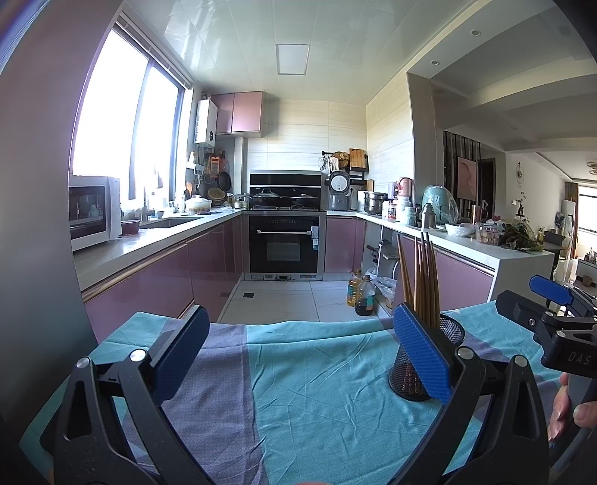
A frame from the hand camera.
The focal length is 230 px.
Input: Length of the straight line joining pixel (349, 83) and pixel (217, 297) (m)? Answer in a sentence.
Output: The Euclidean distance from pixel (349, 83) to pixel (217, 297) measures 2.56 m.
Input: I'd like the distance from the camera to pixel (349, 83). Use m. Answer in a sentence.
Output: From the lens, pixel (349, 83) is about 2.12 m away.
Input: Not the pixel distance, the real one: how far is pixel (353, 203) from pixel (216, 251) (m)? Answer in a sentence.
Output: Taking depth into account, pixel (353, 203) and pixel (216, 251) are 1.81 m apart.
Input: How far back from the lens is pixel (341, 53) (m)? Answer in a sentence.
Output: Pixel (341, 53) is at a depth of 1.53 m.
